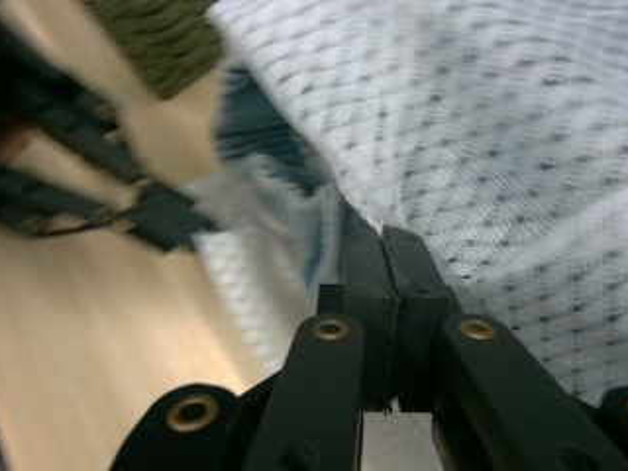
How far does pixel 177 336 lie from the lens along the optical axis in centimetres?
22.1

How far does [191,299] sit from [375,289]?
0.168m

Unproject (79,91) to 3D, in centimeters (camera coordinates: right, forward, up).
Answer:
(-8.7, 16.3, 5.4)

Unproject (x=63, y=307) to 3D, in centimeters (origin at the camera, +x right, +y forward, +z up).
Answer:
(-13.5, 24.0, -3.9)

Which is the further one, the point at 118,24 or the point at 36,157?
the point at 36,157

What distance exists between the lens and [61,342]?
23.3cm

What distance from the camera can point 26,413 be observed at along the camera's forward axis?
223 millimetres

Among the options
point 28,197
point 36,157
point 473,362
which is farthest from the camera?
point 36,157

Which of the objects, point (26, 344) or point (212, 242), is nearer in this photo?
point (212, 242)

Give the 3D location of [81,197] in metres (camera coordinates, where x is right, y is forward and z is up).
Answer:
(-0.086, 0.165, 0.014)

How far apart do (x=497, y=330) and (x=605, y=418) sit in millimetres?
18

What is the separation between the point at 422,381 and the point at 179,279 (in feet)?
0.591

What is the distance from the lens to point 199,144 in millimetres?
261

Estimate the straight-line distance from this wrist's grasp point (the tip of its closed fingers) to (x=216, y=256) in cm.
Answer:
9.2

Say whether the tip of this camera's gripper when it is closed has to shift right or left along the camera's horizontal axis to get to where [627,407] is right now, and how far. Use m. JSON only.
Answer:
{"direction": "right", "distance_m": 0.024}

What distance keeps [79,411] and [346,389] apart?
212 millimetres

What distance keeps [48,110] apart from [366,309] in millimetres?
145

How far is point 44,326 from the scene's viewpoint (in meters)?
0.238

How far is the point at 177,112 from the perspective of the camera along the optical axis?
273 millimetres

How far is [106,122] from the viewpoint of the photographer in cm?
17.0

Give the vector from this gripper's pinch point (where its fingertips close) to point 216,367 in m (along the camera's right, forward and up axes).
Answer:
(-0.063, 0.099, -0.058)

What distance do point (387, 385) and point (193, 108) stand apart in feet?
0.782

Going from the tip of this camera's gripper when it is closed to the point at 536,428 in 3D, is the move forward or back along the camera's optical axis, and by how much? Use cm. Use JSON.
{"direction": "back", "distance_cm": 6.4}

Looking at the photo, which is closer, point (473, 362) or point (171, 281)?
point (473, 362)

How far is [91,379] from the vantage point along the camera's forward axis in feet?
0.730

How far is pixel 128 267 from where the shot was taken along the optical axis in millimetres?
241

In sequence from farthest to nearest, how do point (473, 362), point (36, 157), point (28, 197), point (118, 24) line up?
point (36, 157)
point (118, 24)
point (28, 197)
point (473, 362)
